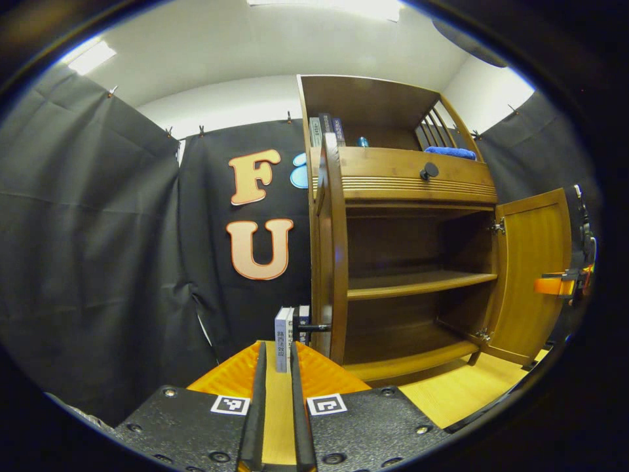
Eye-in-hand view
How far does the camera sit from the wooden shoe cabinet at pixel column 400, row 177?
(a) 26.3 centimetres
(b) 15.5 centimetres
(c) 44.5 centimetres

(c) 44.5 centimetres

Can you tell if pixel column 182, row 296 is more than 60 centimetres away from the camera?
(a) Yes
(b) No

(a) Yes

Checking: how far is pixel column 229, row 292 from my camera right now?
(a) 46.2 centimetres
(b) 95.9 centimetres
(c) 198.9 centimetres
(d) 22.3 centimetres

(b) 95.9 centimetres

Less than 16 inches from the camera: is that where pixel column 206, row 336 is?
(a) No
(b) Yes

(a) No

